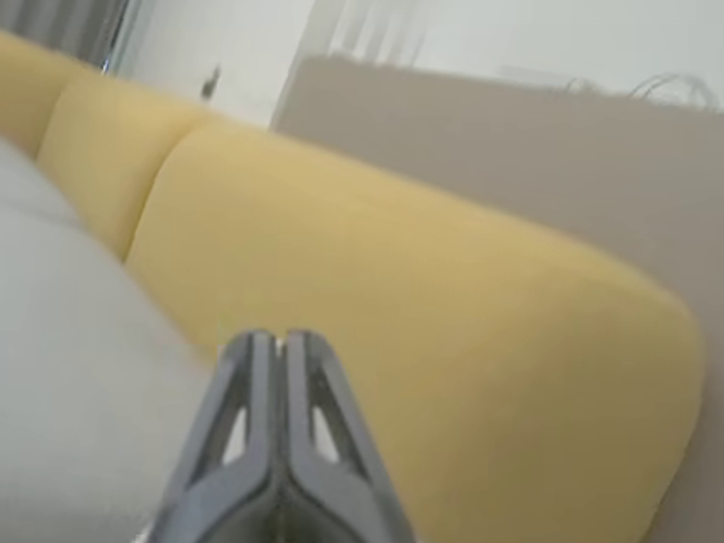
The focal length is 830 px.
The scene depth at point (175,319) is 1.4 metres.
From the viewpoint of this photo, point (378,109) is 1.7 metres away.
The segment joining point (378,109) and point (95,335) has a length of 0.9 metres.
The scene depth at point (95,335) is 1.0 metres.
Point (343,195) appears at a camera distance of 1.1 metres.
